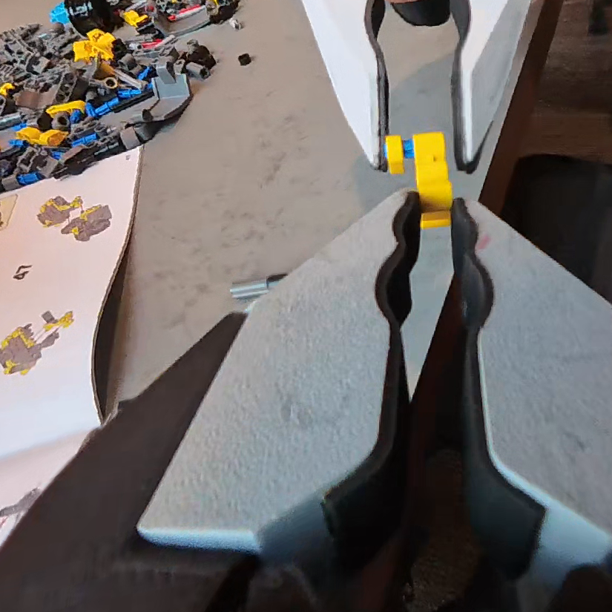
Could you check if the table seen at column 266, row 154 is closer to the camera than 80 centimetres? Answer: Yes.
